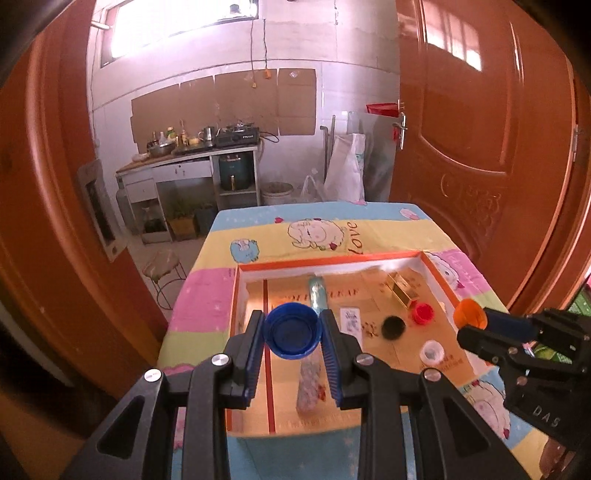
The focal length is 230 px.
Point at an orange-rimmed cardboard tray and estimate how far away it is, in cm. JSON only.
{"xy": [326, 263], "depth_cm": 32.8}
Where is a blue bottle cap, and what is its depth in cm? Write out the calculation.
Position in the image: (292, 331)
Edges: (292, 302), (292, 360)
Apparent size = 360 - 302 = 58 px
Physical size: about 3.0 cm
Distance = focal length * physical size / apparent size = 230 * 3.0 / 58 = 11.9 cm
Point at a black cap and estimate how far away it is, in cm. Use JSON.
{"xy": [393, 328], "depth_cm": 24.4}
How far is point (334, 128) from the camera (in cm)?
182.6
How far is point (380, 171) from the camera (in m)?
1.490
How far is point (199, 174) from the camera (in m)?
1.487
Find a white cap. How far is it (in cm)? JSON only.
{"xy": [431, 353], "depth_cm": 21.2}
